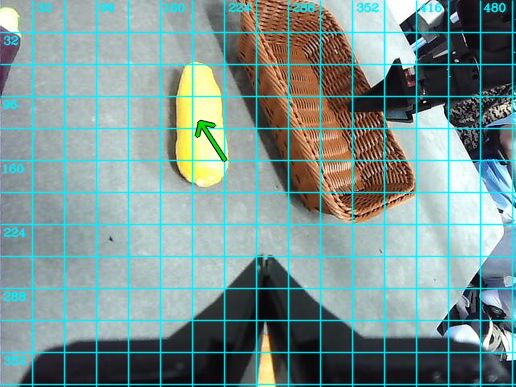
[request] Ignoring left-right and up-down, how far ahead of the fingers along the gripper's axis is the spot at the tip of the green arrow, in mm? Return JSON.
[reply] {"result_mm": 213}
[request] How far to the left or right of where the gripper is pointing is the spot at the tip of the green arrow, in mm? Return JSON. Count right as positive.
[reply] {"right_mm": -56}
